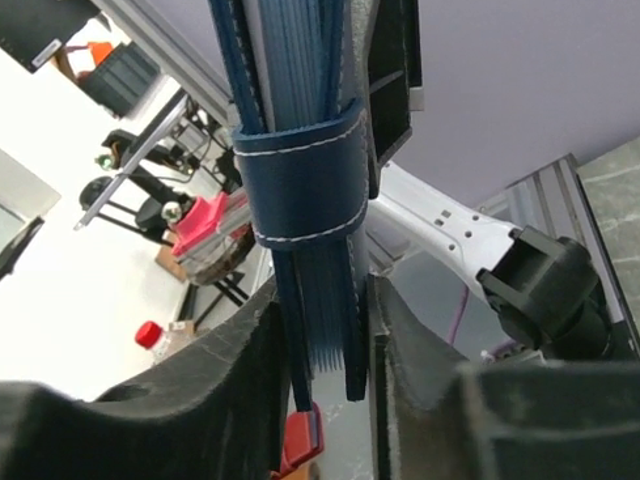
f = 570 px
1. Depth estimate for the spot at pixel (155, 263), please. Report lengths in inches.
Maybe 132.6 in.
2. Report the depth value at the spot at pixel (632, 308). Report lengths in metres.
About 0.528 m.
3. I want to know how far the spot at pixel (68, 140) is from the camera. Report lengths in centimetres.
I'd say 332.0 cm.
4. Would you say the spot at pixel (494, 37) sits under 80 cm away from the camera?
Yes
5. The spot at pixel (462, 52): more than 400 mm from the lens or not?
Yes
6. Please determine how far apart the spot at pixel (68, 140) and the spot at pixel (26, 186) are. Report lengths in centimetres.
Just about 39.2 cm.
